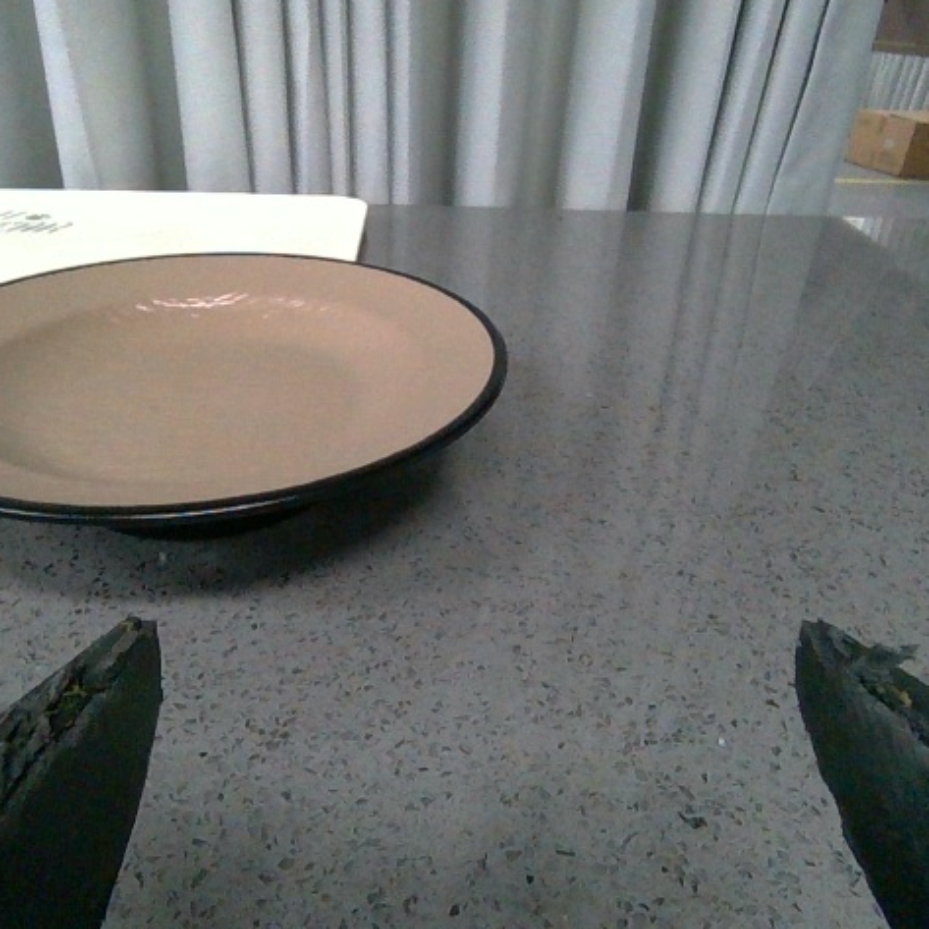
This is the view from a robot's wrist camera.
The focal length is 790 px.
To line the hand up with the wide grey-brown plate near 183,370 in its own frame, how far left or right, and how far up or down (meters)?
Aligning the claw with the wide grey-brown plate near 183,370 in the gripper's own frame takes 0.099 meters left and 0.060 meters down.
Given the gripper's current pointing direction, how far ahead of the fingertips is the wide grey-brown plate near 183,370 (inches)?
9.1 inches along the approach axis.
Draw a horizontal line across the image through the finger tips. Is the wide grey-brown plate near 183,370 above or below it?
In the image, the wide grey-brown plate near 183,370 is above the finger tips.
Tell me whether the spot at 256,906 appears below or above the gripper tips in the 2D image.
In the 2D image, the spot at 256,906 is below the gripper tips.
